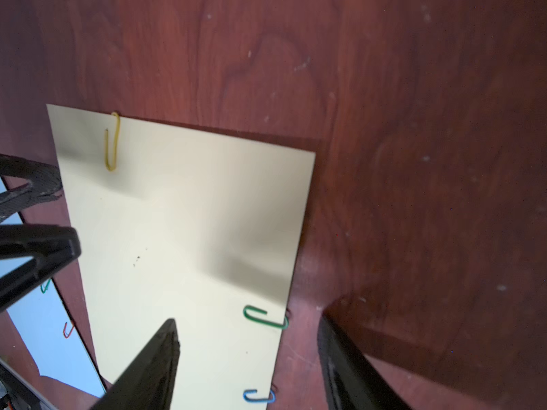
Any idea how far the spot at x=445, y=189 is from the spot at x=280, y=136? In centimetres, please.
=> Best guess: 5.1 centimetres.
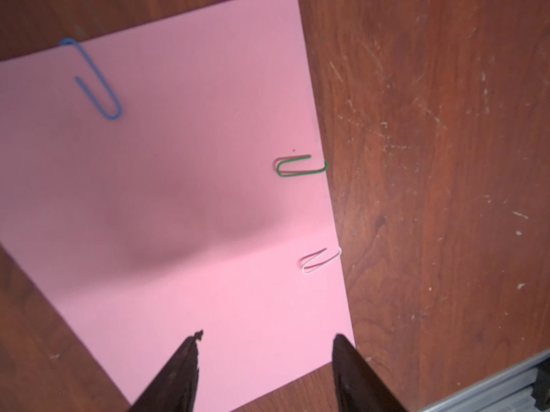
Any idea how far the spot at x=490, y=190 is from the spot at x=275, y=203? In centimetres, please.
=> Best guess: 14.7 centimetres.
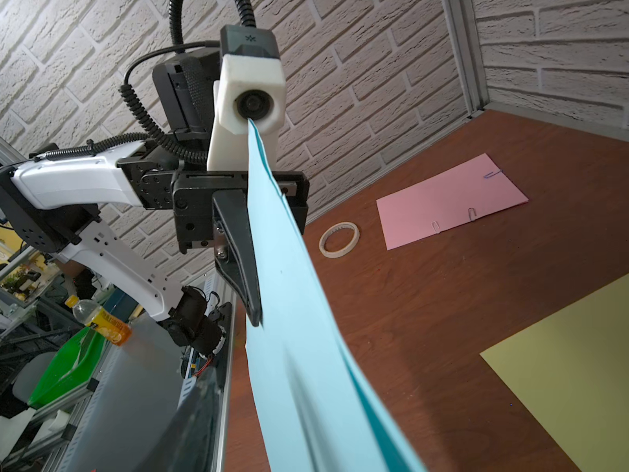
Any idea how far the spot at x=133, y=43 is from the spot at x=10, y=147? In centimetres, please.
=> Best guess: 41.1 centimetres.
